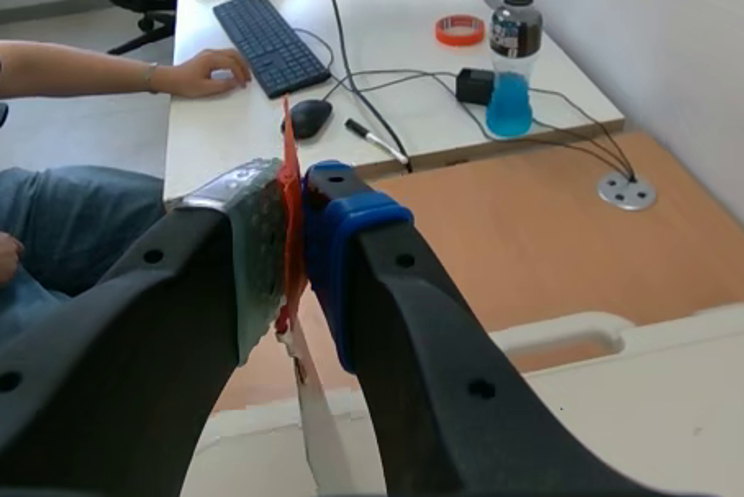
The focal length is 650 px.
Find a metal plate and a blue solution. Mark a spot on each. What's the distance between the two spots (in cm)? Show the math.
Metal plate: pixel (633, 197), depth ≈ 84.2 cm
Blue solution: pixel (508, 115), depth ≈ 94.9 cm
Difference across the image ≈ 18.3 cm
Depth difference = 94.9 - 84.2 = 10.7 cm
Distance = sqrt(difference across the image^2 + depth difference^2) = sqrt(18.3^2 + 10.7^2) = 21.2 cm
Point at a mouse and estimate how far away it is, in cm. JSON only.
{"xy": [312, 115], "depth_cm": 100.5}
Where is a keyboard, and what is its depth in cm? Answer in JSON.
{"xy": [279, 58], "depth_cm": 117.0}
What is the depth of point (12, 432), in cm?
5.8
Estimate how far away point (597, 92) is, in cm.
102.6
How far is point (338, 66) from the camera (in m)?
1.15
